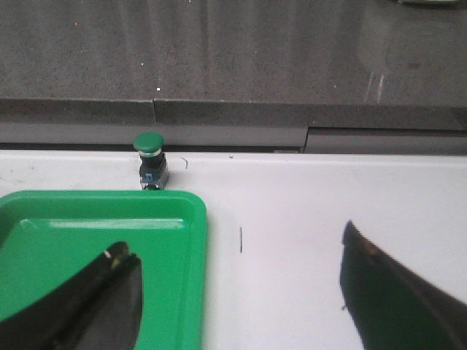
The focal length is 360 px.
Suppose a fan blew on the green button at pixel (148,142) from the side that faces away from the centre of the picture. Which way would it get pushed, right or left?
Answer:
right
If the gripper's lateral error is its position minus the green button at pixel (148,142)'s, with leftward positive in the camera view, is that error positive or negative?
Answer:
negative
Because of the green tray at pixel (54,231), which side of the frame is the safe lane, right or left?
Answer:
right
